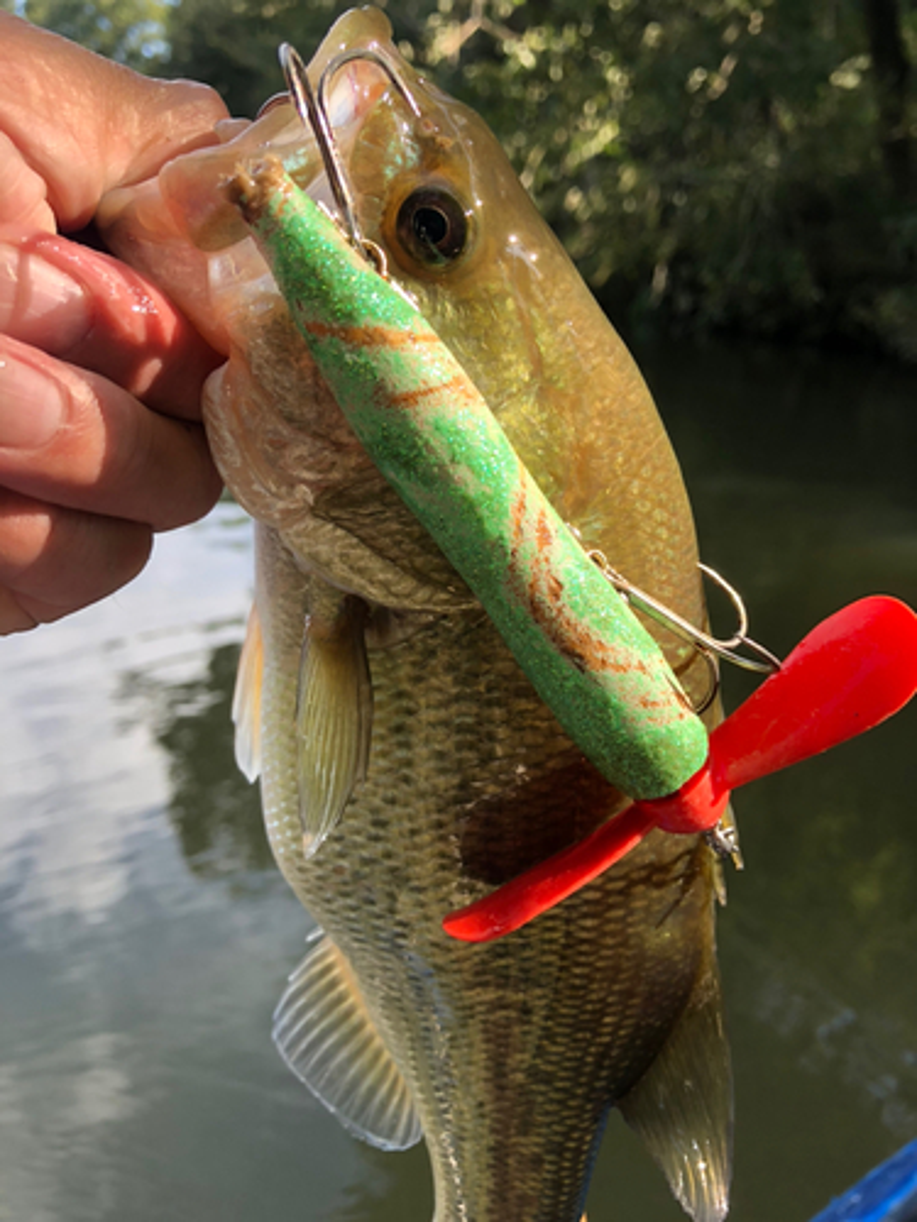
Q: Tell me how far into the scene the fishing lure seen at x=478, y=494 sits, measured from the camera. Use centimetres. Roughly is fine.
A: 22 cm
Q: How far away does the spot at x=13, y=438 sit from the point where this was shot, in centimetres? Roughly is fine.
A: 25 cm
Q: From the viewpoint of this shot, is the spot at x=414, y=614 under 10 cm away? (yes/no)
A: No
Q: Please tell me the depth of the spot at x=297, y=157 as seen from the camera. Use centimetres. Roughly is fine.
A: 24 cm
Q: How far from the spot at x=13, y=438 is the fishing lure seen at x=478, y=494, in centimetres? Roughly is fine.
A: 8 cm
Q: For this image, determine the depth of the spot at x=118, y=213. Use centimetres. Roughly is fine.
A: 26 cm
